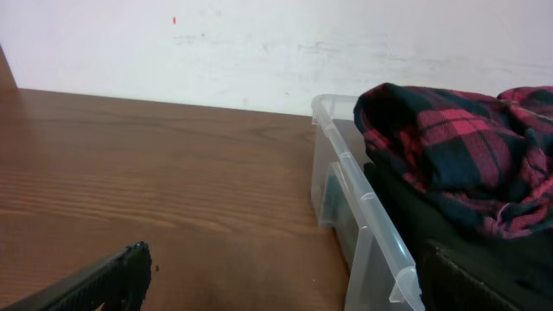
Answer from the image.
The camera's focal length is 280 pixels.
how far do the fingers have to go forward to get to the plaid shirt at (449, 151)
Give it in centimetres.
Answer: 10.2 cm
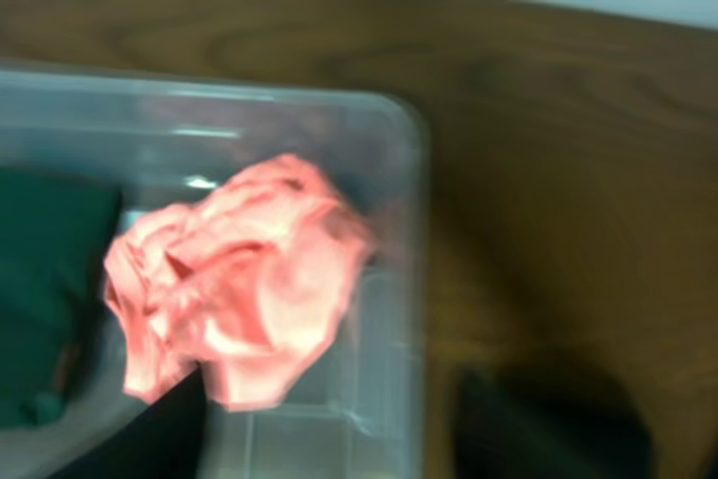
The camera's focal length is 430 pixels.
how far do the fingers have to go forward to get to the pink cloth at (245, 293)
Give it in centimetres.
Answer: 14.8 cm
